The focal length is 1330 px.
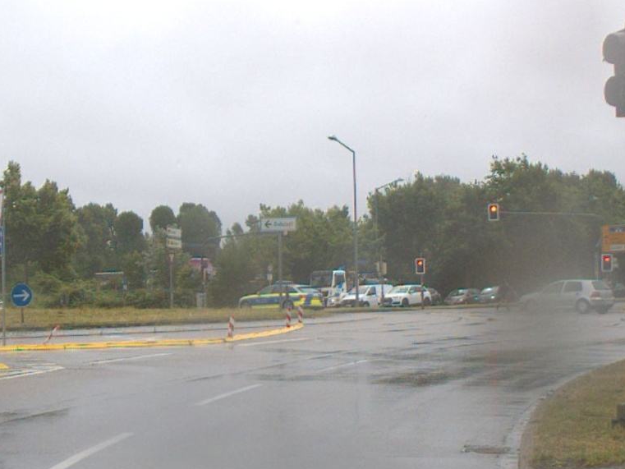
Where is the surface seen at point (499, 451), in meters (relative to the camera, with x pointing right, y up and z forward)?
(1.72, -1.91, 12.33)

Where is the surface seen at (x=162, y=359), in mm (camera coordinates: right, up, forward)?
(-2737, -2157, 23910)

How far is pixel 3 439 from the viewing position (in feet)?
66.5

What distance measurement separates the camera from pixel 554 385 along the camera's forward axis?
1849cm

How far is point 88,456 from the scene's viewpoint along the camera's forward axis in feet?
37.2

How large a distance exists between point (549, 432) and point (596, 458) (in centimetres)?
130

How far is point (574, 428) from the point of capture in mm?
12709

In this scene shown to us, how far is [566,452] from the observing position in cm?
1130

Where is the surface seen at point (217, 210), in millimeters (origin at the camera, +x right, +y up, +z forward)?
(-3302, 788, 45614)

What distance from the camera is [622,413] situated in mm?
12853

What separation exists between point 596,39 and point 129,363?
1536 cm

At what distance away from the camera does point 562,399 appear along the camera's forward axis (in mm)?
15144

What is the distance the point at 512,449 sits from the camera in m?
12.4

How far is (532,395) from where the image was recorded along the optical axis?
57.5 feet
